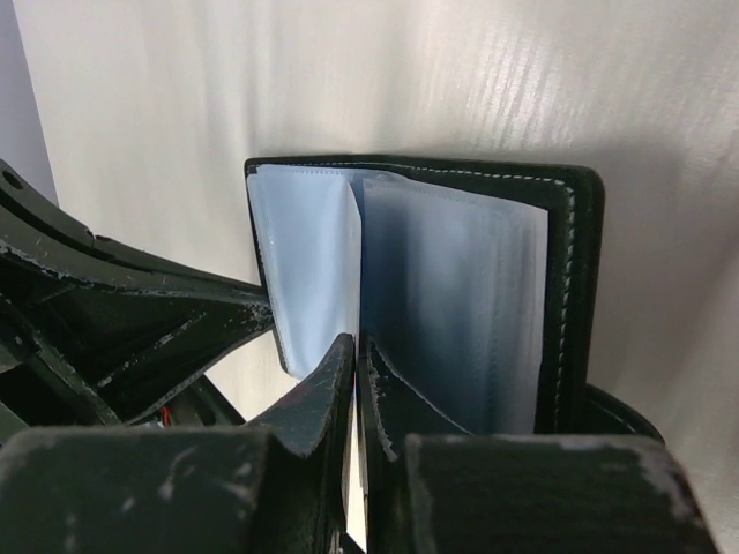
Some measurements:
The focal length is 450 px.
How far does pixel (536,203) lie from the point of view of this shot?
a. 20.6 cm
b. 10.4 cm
b
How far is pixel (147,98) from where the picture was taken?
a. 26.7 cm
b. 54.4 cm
a
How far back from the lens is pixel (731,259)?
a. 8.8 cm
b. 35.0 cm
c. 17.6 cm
a
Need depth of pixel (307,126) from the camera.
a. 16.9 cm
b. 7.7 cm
a
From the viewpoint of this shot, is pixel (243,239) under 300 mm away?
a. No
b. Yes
b
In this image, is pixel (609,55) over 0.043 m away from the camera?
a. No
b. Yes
b
